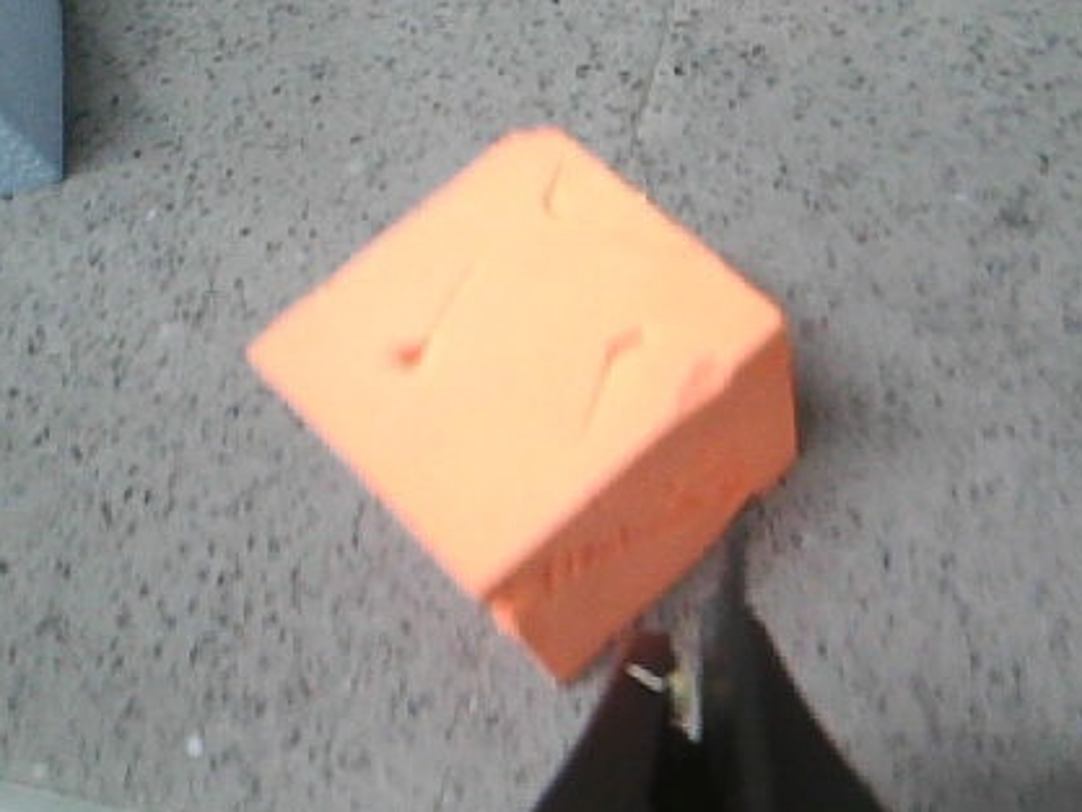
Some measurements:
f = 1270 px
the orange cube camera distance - 19 centimeters
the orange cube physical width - 8 centimeters
